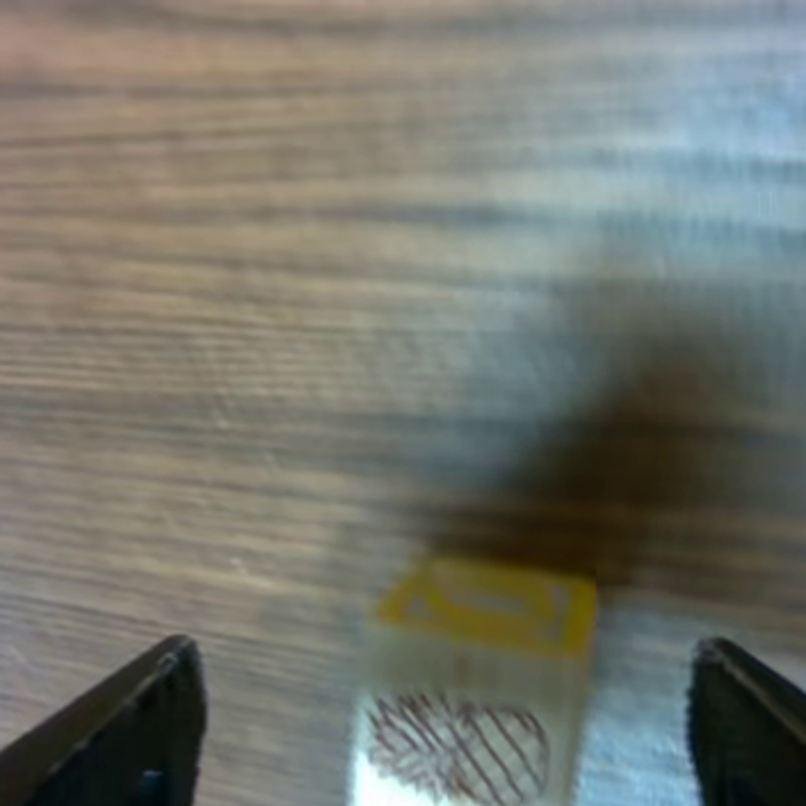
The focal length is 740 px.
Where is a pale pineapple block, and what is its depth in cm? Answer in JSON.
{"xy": [478, 670], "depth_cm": 9.5}
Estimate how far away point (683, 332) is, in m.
0.114
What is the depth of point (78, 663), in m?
0.151
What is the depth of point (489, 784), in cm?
9.5
